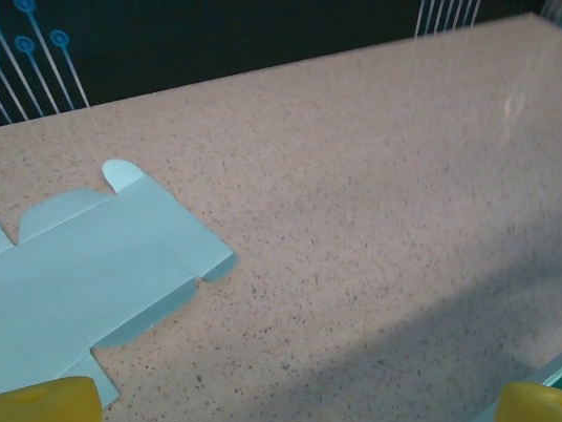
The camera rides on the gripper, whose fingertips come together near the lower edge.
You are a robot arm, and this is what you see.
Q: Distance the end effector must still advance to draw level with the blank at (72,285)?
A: About 227 mm along the axis.
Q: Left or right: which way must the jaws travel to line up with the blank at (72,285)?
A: Left, judging by the image.
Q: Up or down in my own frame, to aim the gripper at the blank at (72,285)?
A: You'd move down.
